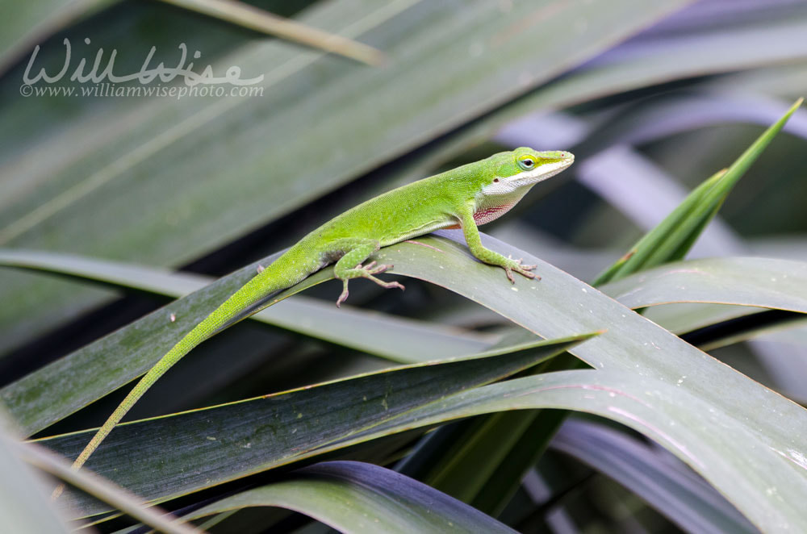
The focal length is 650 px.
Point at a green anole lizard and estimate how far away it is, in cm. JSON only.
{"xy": [377, 232], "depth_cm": 13.7}
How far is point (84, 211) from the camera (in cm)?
14.7
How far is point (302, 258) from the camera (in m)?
0.130
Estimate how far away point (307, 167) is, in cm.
15.0
